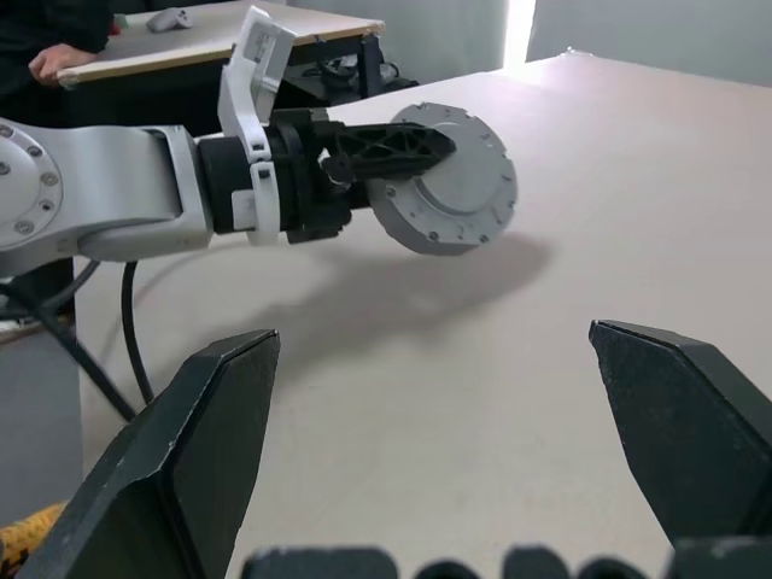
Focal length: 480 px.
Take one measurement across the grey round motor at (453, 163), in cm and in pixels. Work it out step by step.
True size ≈ 8.9 cm
Edge pixels: (417, 252), (474, 115)
Size in pixels = √((474 - 417)² + (252 - 115)²) = 148 px
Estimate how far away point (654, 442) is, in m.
0.080
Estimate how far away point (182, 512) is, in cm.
6.1
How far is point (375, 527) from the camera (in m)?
0.184
